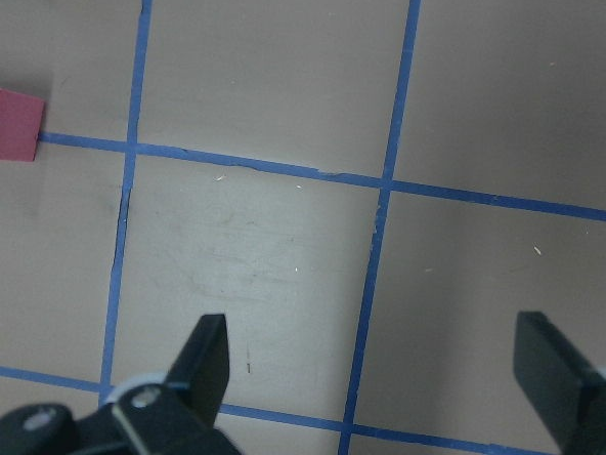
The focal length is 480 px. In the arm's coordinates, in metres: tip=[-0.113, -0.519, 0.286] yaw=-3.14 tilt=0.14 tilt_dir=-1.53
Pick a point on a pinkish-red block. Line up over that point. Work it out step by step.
Pinkish-red block: pixel (22, 111)
Where the gripper would land: (357, 230)
Offset right in the image: about -0.293 m
Offset up in the image: about 0.110 m
Image right, in the arm's axes = (cos(yaw), sin(yaw)) = (cos(-3.14), sin(-3.14)) = (-1.000, -0.002)
Image up, in the arm's axes = (-sin(yaw), cos(yaw)) = (0.002, -1.000)
Move = offset right * image right + offset up * image up = -0.293 * (-1.000, -0.002) + 0.110 * (0.002, -1.000) = (0.293, -0.109) m
New position = tip + move = (-0.113, -0.519) + (0.293, -0.109) = (0.180, -0.628) m
Length of the move = sqrt(0.293^2 + (-0.109)^2) = 0.313 m
Lined up to begin with (within 0.02 m)? 0.313 >= 0.02, so no
